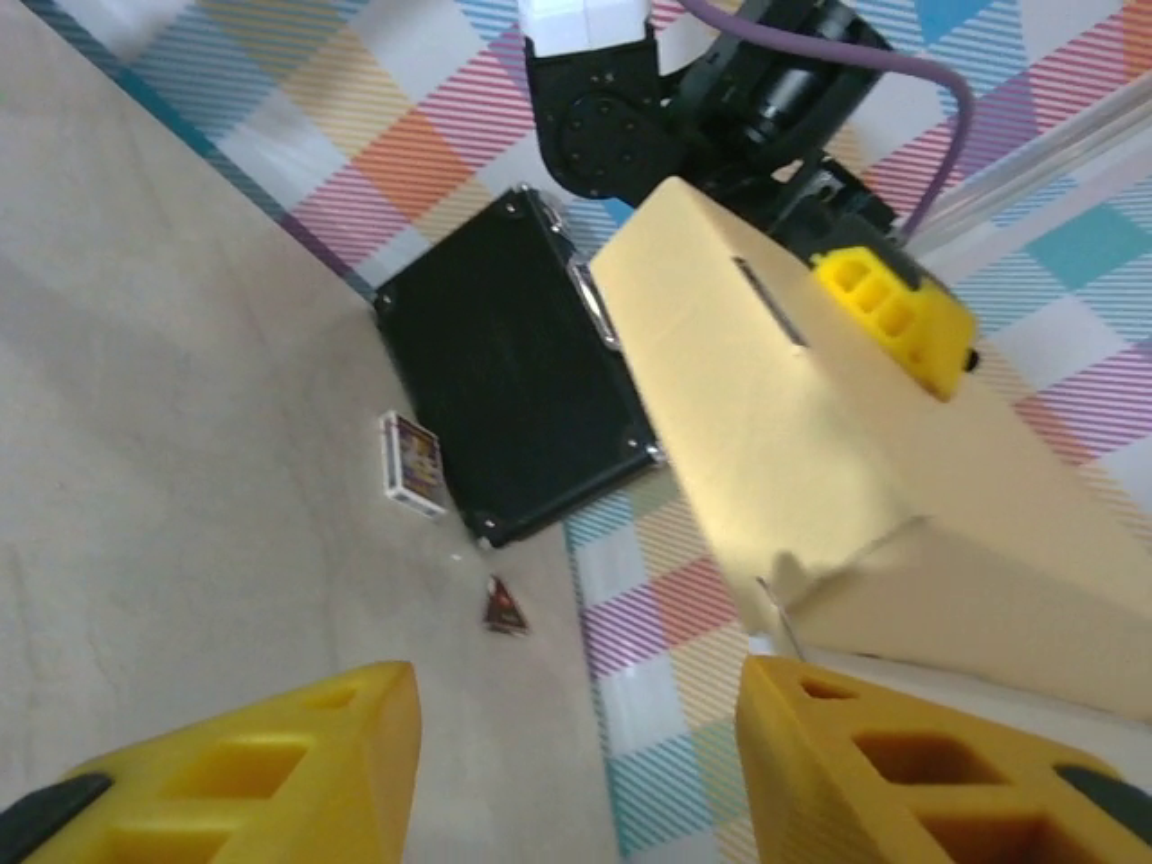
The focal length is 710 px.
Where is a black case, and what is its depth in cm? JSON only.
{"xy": [510, 368], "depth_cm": 65.4}
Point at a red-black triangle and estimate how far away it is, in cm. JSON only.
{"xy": [501, 616], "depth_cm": 65.0}
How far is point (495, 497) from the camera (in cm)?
65.8
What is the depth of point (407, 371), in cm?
70.5
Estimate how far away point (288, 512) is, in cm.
49.2
